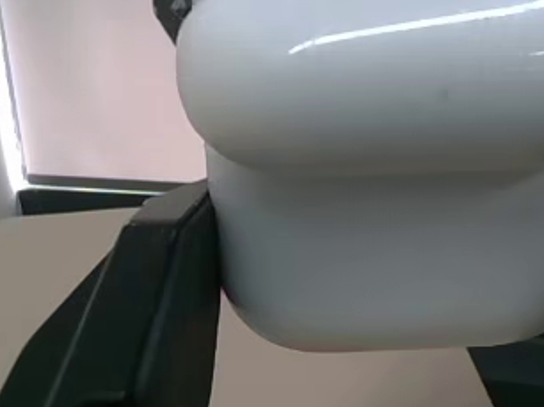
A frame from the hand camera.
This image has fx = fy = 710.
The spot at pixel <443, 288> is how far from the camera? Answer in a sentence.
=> By my estimate, the spot at pixel <443, 288> is 3.4 in from the camera.
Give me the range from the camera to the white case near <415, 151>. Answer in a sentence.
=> The camera sees the white case near <415, 151> at a depth of 2.9 in.
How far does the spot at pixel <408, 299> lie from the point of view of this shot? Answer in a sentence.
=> The range from the camera to the spot at pixel <408, 299> is 3.5 in.
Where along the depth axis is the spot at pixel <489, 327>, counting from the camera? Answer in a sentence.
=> Along the camera's viewing axis, the spot at pixel <489, 327> is 3.5 in out.
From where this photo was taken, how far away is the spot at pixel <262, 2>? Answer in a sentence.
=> The distance between the lens and the spot at pixel <262, 2> is 2.9 in.
